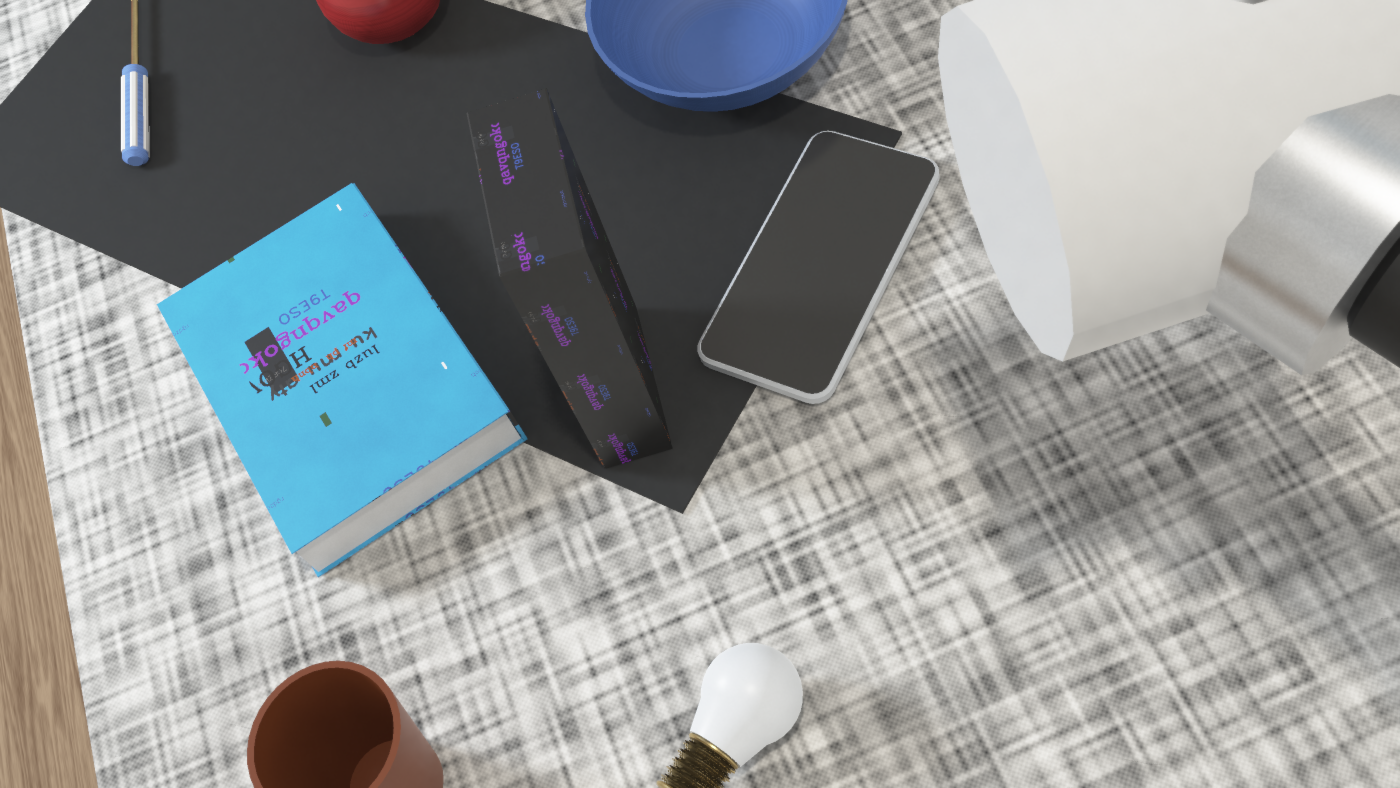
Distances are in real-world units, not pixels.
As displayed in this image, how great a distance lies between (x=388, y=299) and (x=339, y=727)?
0.222m

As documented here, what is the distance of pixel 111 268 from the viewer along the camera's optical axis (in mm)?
827

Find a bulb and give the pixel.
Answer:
(737, 715)

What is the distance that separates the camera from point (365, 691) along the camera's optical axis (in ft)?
2.010

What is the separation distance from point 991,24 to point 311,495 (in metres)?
0.426

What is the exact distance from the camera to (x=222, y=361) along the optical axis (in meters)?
0.739

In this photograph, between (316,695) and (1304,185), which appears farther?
(316,695)

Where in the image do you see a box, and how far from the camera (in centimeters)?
(566, 276), 56.5 centimeters

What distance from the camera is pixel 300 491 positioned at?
0.694 meters

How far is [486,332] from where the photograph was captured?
0.757 m

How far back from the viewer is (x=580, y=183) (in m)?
0.624

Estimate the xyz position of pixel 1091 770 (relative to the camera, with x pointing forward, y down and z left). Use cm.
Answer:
(60.1, 15.7, -16.3)

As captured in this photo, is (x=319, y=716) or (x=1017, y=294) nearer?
(x=1017, y=294)

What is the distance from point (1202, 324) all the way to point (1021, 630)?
0.583 ft

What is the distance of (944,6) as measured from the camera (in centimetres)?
81.0

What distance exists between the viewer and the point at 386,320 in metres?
0.733

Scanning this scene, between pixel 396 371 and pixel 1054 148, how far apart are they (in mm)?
422

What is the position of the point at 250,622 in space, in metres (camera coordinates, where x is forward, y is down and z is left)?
(0.703, 0.112, 0.219)

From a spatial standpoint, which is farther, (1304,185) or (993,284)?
(993,284)
